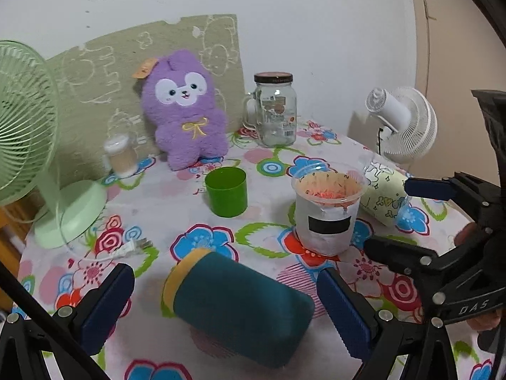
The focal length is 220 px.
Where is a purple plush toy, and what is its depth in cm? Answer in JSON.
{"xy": [178, 93], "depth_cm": 32.7}
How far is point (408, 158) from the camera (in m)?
0.515
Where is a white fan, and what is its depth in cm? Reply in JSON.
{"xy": [404, 141], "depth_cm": 50.7}
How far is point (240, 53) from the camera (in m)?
0.401
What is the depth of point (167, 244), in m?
0.254
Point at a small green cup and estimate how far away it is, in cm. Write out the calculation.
Position in the image: (225, 181)
Endpoints: (225, 167), (227, 217)
Size in the image = √((227 − 225)² + (217 − 167)²) = 50 px
True size ≈ 6.6 cm
Distance from the camera = focal length × true size ÷ size in the image = 220 × 6.6 ÷ 50 = 29.0 cm
